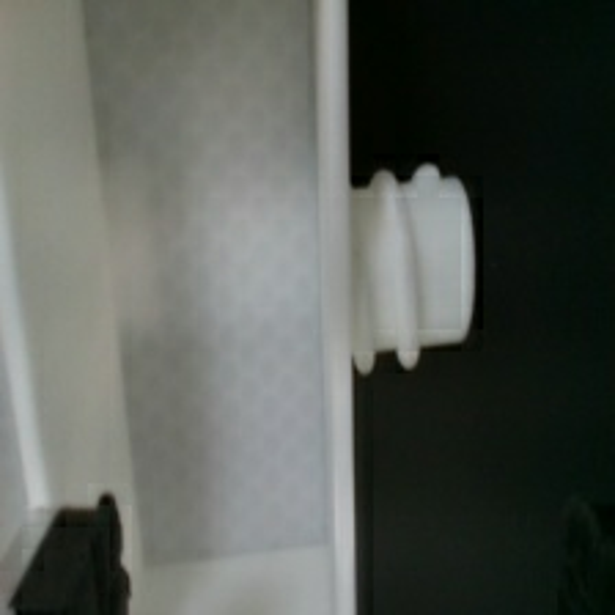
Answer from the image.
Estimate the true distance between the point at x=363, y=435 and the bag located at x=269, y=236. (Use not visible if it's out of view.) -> not visible
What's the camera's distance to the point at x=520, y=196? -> 12.4 centimetres.
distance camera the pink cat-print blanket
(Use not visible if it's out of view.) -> not visible
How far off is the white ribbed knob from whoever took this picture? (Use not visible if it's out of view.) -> 8.9 centimetres.
